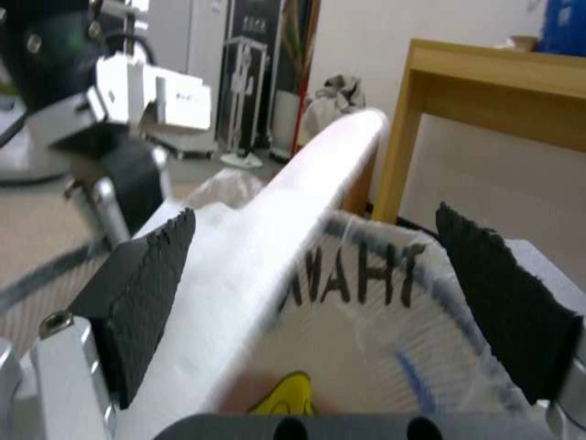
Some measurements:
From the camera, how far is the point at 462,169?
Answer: It's roughly 1.76 m from the lens.
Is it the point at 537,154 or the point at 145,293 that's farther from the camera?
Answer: That would be the point at 537,154.
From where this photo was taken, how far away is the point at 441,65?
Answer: The camera is 1.36 m from the point at 441,65.
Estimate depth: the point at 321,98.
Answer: Approximately 1.65 m.
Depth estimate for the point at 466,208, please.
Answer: Roughly 1.71 m from the viewpoint.
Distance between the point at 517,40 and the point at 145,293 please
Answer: My estimate is 1.67 m.
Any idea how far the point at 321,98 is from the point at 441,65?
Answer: Around 0.60 m, point to point.
